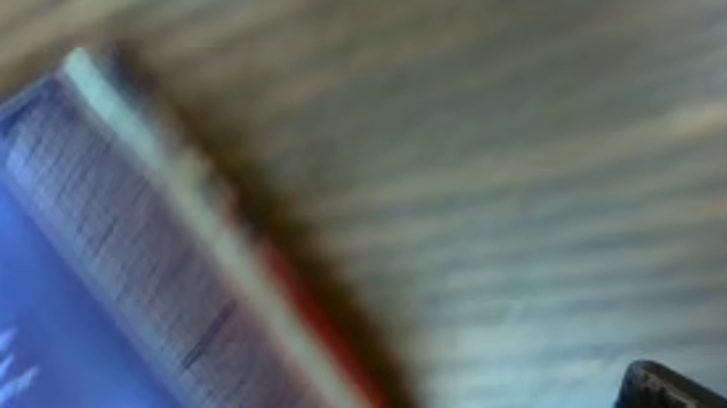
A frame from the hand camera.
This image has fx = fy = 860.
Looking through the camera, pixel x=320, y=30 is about 16 cm away.
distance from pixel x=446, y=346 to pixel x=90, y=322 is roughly 8 cm
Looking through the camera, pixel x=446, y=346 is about 19 cm away.
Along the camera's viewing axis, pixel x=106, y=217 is 13 cm out.
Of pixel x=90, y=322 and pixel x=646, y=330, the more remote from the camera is pixel x=646, y=330.
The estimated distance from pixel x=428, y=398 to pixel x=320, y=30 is 8 cm.
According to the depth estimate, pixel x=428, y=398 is 19 cm from the camera.
